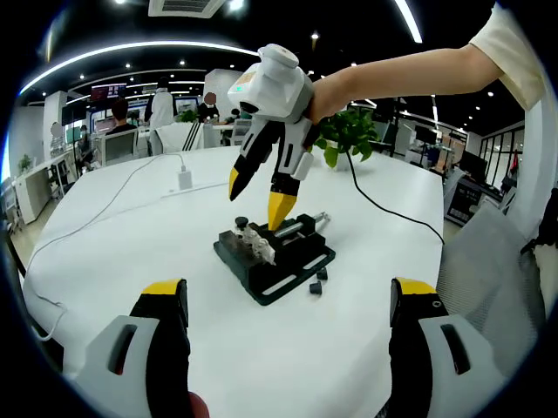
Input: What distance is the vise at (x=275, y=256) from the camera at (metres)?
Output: Depth: 0.220 m.
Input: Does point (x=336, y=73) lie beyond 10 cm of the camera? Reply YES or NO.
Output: YES
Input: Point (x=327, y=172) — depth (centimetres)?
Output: I'd estimate 74.3 cm.
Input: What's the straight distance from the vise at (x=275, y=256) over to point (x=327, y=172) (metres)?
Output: 0.587 m or so.
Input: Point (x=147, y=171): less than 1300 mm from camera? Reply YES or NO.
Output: YES
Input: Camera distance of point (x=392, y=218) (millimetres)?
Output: That's 430 mm.
